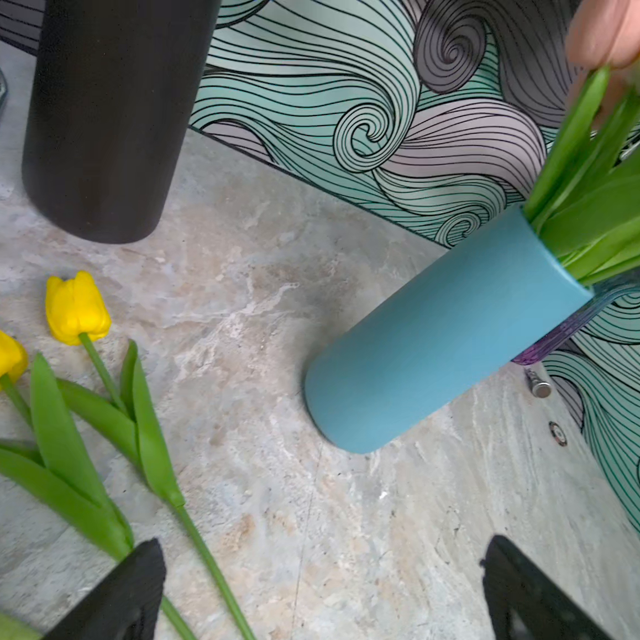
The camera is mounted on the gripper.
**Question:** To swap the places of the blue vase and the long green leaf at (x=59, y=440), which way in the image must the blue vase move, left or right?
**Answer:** left

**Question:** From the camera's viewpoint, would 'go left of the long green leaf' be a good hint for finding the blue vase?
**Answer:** no

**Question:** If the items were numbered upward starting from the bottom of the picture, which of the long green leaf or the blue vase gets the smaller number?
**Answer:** the long green leaf

